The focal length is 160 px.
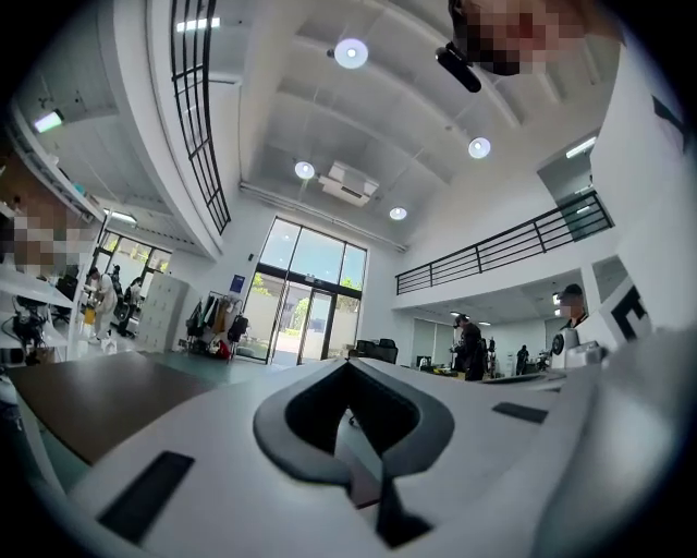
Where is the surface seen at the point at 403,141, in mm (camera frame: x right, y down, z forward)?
(1583, -3827, 3657)

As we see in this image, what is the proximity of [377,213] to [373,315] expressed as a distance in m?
3.909

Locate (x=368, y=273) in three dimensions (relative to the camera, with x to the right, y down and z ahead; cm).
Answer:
(79.2, -19.4, 586.3)

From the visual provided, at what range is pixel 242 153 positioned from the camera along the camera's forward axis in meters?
3.268

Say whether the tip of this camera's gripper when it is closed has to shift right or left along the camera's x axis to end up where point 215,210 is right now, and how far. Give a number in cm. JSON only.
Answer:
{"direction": "left", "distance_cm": 321.5}

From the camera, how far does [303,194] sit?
494.9 centimetres

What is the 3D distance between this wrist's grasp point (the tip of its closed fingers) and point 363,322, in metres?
5.389

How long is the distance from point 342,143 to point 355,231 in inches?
114.14

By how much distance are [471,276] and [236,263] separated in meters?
6.224

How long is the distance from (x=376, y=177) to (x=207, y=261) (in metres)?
5.586

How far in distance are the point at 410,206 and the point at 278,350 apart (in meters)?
6.564

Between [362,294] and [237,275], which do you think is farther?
[362,294]

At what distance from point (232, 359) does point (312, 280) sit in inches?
125.96

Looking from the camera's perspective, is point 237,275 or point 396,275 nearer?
point 237,275

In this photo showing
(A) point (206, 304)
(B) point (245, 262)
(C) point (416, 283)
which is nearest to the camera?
(A) point (206, 304)

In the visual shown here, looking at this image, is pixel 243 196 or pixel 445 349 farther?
pixel 445 349

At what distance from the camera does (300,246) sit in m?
5.308

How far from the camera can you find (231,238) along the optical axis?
407.1 centimetres

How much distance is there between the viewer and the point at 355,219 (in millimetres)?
5860

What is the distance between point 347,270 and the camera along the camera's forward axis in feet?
19.108

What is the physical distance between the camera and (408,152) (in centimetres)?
385.8

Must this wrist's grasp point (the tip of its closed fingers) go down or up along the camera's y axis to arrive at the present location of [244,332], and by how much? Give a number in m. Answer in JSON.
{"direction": "down", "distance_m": 1.268}

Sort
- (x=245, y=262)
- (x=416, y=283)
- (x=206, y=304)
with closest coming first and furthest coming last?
(x=206, y=304), (x=245, y=262), (x=416, y=283)

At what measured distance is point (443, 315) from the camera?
240.83 inches

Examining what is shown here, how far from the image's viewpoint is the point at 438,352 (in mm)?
6166

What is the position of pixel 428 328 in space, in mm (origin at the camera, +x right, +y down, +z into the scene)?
(3422, 2102, 6299)

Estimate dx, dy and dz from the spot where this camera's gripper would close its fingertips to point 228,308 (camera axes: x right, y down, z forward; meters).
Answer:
(-2.868, 0.687, 3.332)
